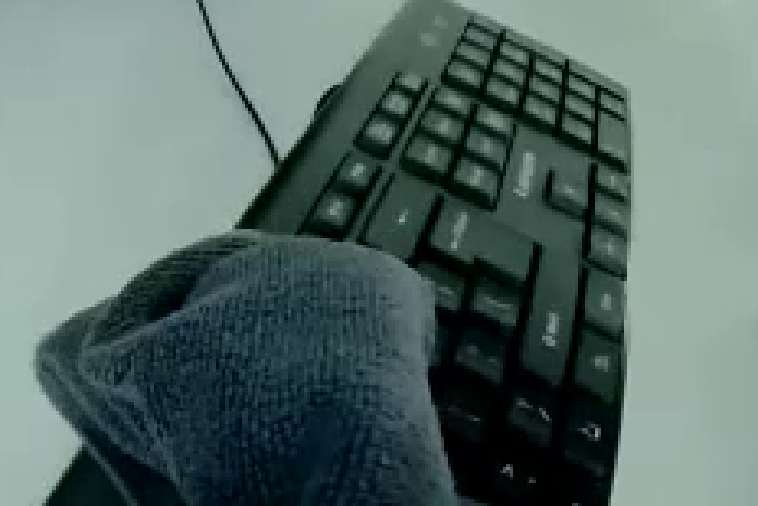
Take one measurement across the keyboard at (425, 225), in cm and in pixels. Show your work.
Physical size ≈ 13.2 cm
Endpoints: (291, 154), (625, 333)
Size in the image = √((625 - 291)² + (333 - 154)²) = 379 px
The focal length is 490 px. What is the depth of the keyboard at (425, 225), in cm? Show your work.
Depth = focal length × physical size / size in the image = 490 × 13.2 / 379 = 17.1 cm
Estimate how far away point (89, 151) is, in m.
0.18
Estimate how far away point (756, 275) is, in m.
0.20
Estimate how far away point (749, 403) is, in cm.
16.3
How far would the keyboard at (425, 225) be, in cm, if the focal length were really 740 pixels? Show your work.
Depth = focal length × physical size / size in the image = 740 × 13.2 / 379 = 25.8 cm
